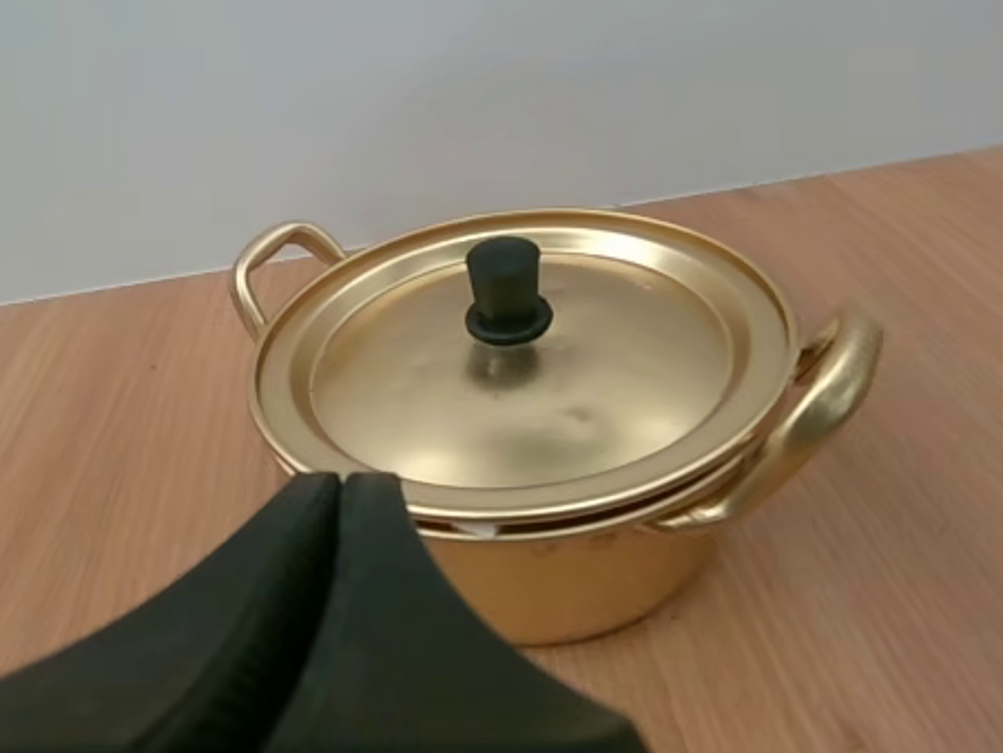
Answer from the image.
Input: what is distance between the knob at (508, 291) and the pot at (578, 572)
A: 0.131 m
B: 0.079 m
Output: B
Input: Wider than 0.04 m? I mean the knob at (508, 291).
A: No
B: Yes
Output: A
Input: Please estimate the real-world length of the knob at (508, 291), taking its longest visible dimension.
A: 0.032 m
B: 0.063 m
Output: A
Input: For this image, determine the depth of the knob at (508, 291).
A: 0.247 m
B: 0.138 m
C: 0.443 m
Output: A
Input: Give me the range from the camera to the pot at (578, 572).
A: 0.321 m
B: 0.219 m
Output: B
